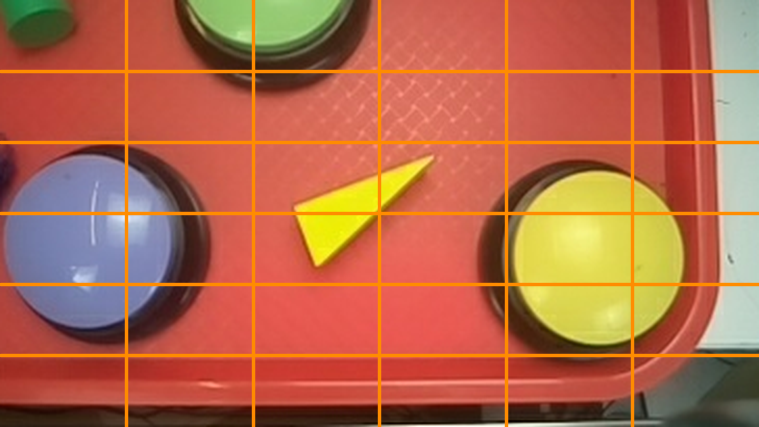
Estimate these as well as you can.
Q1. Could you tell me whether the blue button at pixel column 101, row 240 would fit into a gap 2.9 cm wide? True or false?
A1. false

